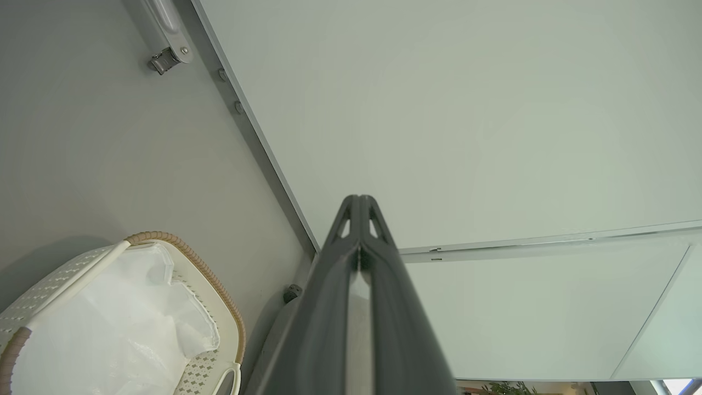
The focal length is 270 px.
shallower of pixel (275,81) and pixel (55,71): pixel (55,71)
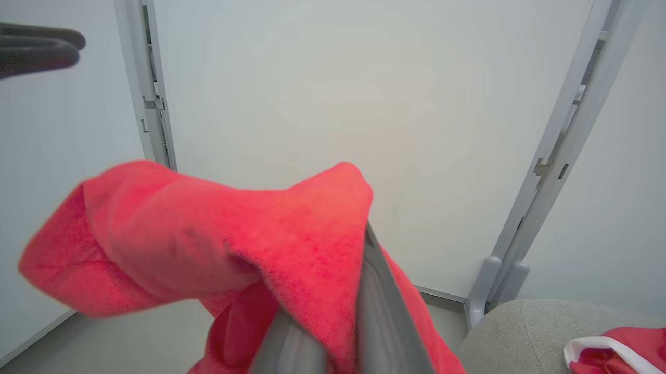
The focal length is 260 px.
shallower of pixel (217,95) and pixel (457,17): pixel (457,17)
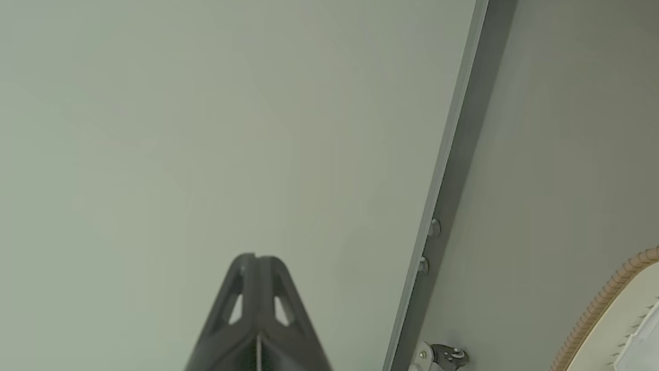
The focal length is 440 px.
shallower of pixel (634,260) and pixel (276,37): pixel (634,260)
